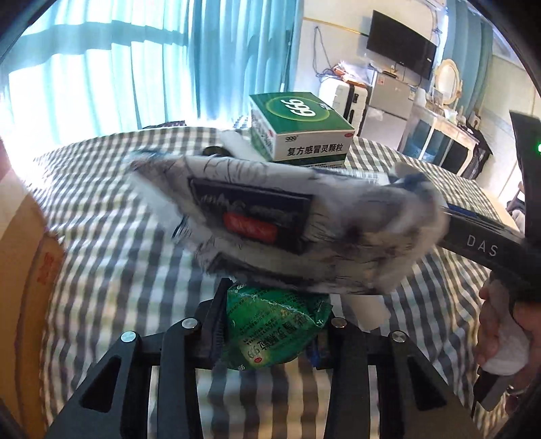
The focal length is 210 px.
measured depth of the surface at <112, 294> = 119 mm
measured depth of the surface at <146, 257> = 143 mm
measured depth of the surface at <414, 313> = 128 mm
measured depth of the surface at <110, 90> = 581 mm
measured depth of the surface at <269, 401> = 91 mm
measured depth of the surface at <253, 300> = 81 mm
